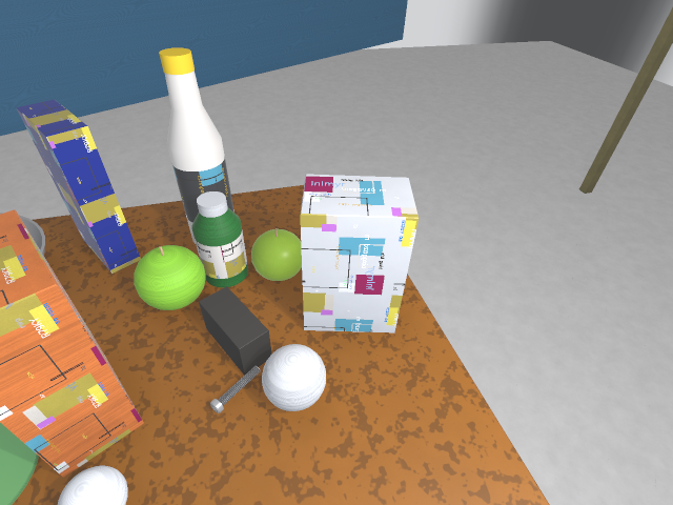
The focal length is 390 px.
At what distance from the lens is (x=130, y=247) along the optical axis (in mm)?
476

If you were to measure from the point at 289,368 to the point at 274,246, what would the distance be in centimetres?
15.8

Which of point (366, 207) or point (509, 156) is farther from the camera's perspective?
point (509, 156)

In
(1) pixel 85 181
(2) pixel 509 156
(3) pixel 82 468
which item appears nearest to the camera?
(3) pixel 82 468

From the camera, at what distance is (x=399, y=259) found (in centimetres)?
35.1

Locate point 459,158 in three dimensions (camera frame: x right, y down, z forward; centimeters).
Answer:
(81.3, -62.5, 259.9)

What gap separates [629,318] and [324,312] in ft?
5.62

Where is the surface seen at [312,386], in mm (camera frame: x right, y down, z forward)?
(-20, 112, 326)

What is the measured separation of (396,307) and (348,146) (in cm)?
240.7

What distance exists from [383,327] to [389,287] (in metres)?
0.06

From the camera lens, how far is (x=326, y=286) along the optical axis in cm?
37.6

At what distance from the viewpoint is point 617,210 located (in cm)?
218.8

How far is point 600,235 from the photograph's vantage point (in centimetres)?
201.5

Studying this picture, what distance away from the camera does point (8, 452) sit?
12.42 inches

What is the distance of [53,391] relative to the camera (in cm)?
26.0

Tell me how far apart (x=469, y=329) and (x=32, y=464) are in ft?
4.73

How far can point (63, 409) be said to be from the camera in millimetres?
274

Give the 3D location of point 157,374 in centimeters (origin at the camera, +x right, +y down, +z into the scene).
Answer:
(-17.3, 11.7, 37.7)

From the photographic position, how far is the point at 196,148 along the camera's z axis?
0.42 meters

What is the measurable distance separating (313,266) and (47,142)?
0.28 metres

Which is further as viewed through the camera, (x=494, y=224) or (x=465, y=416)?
(x=494, y=224)

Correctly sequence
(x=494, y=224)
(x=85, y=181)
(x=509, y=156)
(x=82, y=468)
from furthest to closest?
(x=509, y=156), (x=494, y=224), (x=85, y=181), (x=82, y=468)

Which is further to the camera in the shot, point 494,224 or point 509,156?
point 509,156
